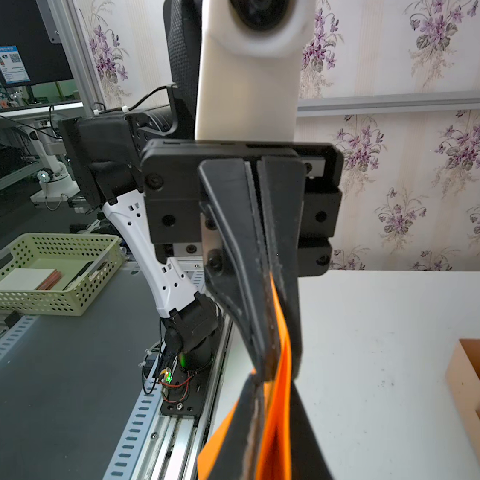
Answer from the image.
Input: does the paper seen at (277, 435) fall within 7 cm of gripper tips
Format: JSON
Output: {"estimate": true}
